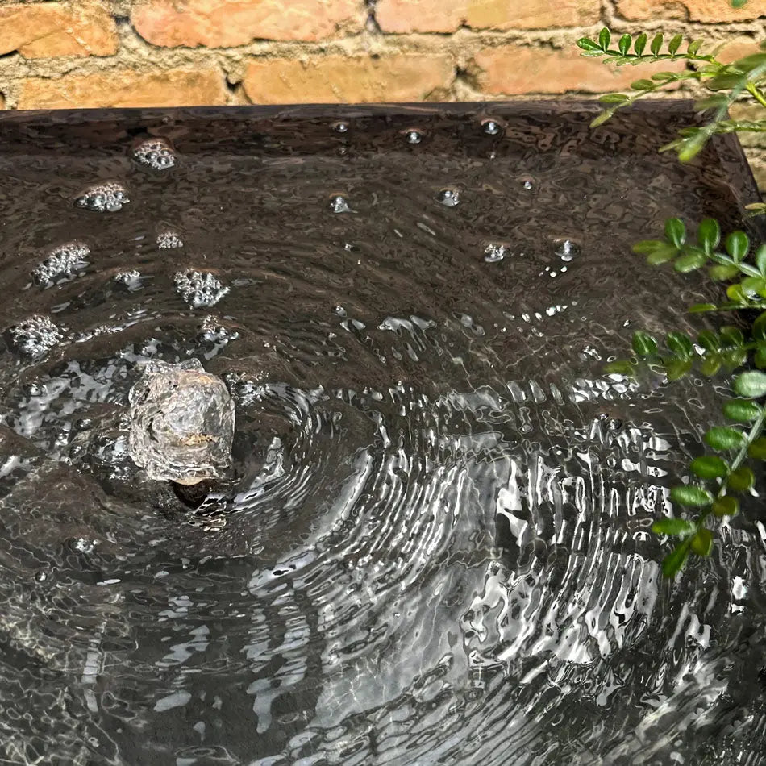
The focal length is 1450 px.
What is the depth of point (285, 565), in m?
0.865
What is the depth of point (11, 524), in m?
0.885
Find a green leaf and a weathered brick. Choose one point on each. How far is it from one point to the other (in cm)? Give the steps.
Green leaf: pixel (673, 526), depth ≈ 79.1 cm
Weathered brick: pixel (125, 89), depth ≈ 149.7 cm
Gap across the image ≈ 57.1 cm
Depth gap = 149.7 - 79.1 = 70.6 cm
Distance = √(gap across the image² + depth gap²) = √(57.1² + 70.6²) = 90.8 cm
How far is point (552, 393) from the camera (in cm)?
94.3
